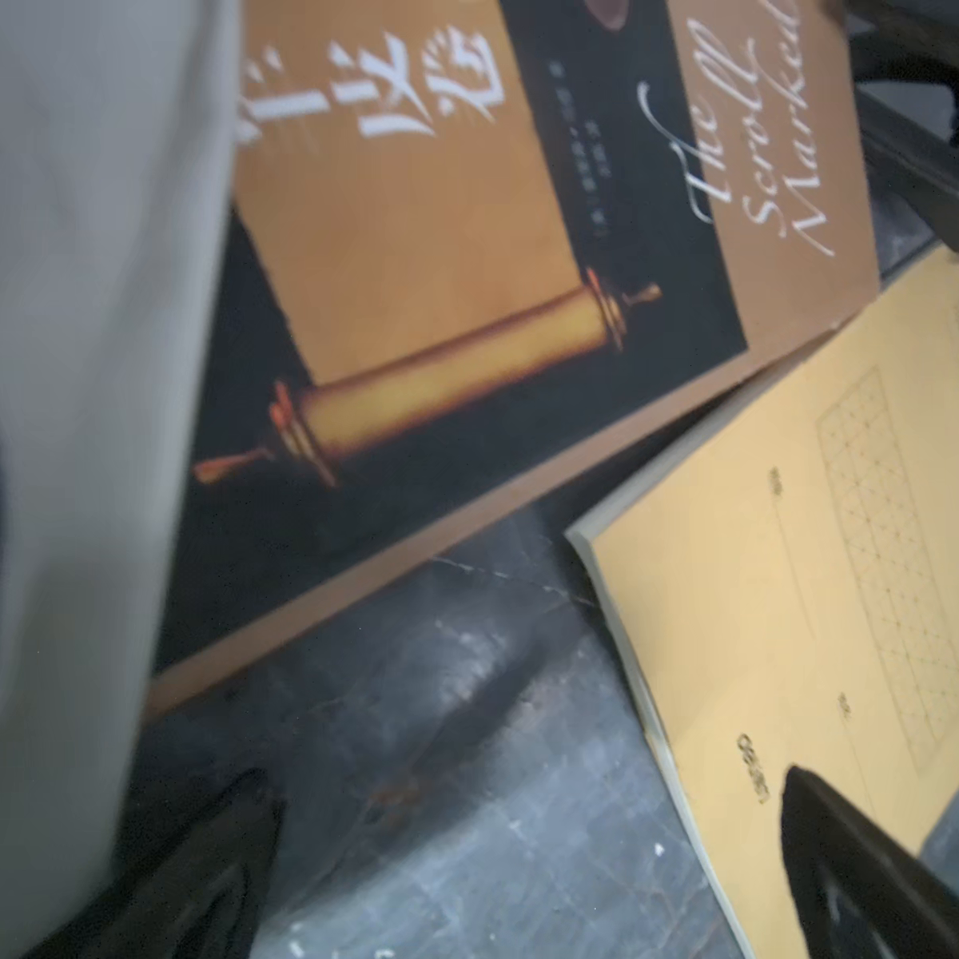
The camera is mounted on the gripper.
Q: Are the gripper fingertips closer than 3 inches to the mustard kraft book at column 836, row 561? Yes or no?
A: No
